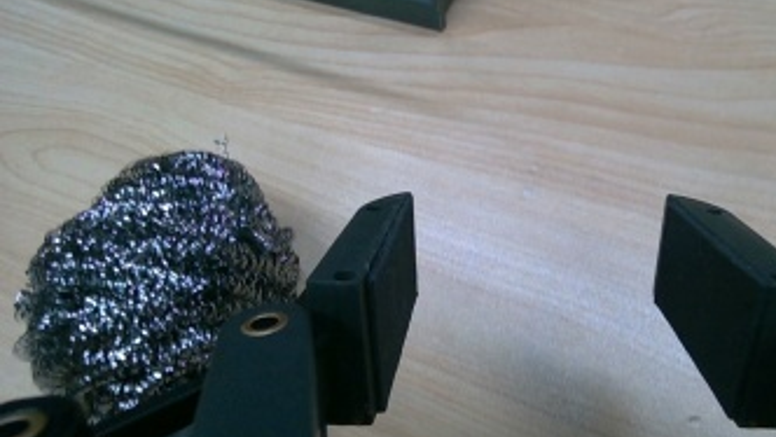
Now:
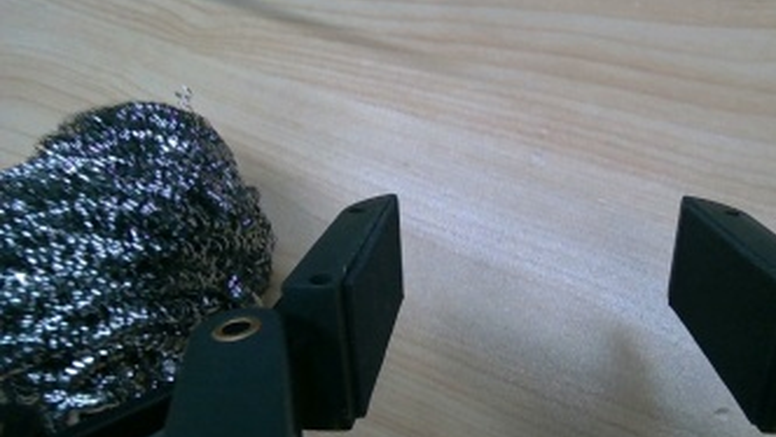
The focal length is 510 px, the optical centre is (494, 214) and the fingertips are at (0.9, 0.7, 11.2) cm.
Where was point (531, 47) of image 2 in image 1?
[523, 92]
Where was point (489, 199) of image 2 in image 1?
[485, 230]
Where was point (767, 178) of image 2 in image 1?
[738, 207]
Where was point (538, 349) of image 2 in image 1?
[527, 364]
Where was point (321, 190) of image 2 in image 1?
[334, 224]
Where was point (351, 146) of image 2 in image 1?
[362, 184]
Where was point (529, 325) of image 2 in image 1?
[519, 343]
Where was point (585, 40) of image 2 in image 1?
[572, 85]
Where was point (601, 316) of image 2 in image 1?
[584, 334]
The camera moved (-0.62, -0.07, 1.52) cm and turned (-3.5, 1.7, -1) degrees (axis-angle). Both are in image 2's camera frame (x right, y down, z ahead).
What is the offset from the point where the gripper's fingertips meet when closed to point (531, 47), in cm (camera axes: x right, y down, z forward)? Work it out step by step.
Same point in image 1: (523, 92)
Lens distortion: small
With the camera's turn undone = (523, 92) rotated by (3.5, -1.7, 1) degrees = (511, 59)
Shift in x = 511 - 531 = -20 px
Pixels from centre = 511 - 494 = 17 px
Depth = (focal length * move right - pixels from centre * move ahead) / shift = (510 * (-0.62) - 17 * 1.52) / (-20) = (-316.2 - 25.84) / (-20) = -342.04 / (-20) = 17.1 cm
Right of the camera = (x - centre x) * depth / focal length = (531 - 494) * 17.1 / 510 = 1.2 cm
Down from the camera = (y - centre y) * depth / focal length = (47 - 214) * 17.1 / 510 = -5.6 cm
From the fingertips = (right, down, depth) - fingertips = (1.2, -5.6, 17.1) - (0.9, 0.7, 11.2) = (0.3, -6.3, 5.9) cm
If I closed now, would that point be between the fingertips? no
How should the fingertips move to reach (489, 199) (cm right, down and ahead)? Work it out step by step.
Same point in image 1: (485, 230)
Lens distortion: small
With the camera's turn undone = (485, 230) rotated by (3.5, -1.7, 1) degrees = (470, 199)
Shift in x = 470 - 489 = -19 px
Pixels from centre = 470 - 494 = -24 px
Depth = (focal length * move right - pixels from centre * move ahead) / shift = (510 * (-0.62) - (-24) * 1.52) / (-19) = (-316.2 - (-36.48)) / (-19) = -279.72 / (-19) = 14.7 cm
Right of the camera = (x - centre x) * depth / focal length = (489 - 494) * 14.7 / 510 = -0.1 cm
Down from the camera = (y - centre y) * depth / focal length = (199 - 214) * 14.7 / 510 = -0.4 cm
From the fingertips = (right, down, depth) - fingertips = (-0.1, -0.4, 14.7) - (0.9, 0.7, 11.2) = (-1.0, -1.1, 3.5) cm
If I closed now, would that point be between the fingertips? no
